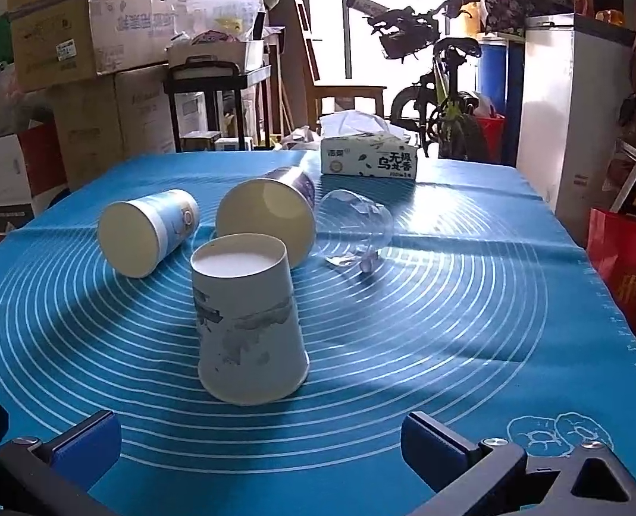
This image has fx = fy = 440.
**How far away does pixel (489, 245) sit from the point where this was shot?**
16.4 in

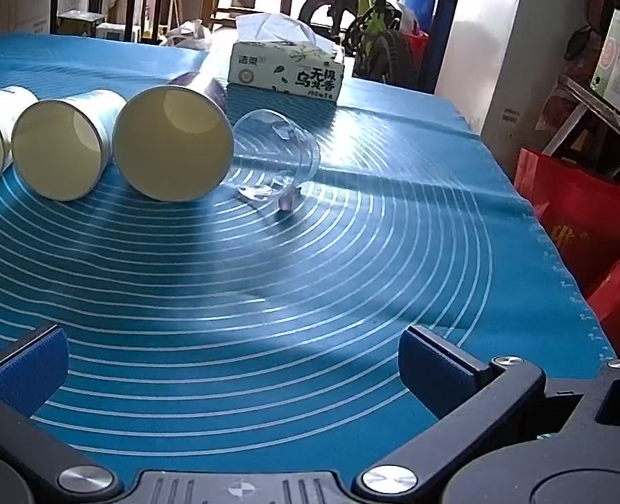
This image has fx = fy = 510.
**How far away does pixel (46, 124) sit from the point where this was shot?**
11.4 in

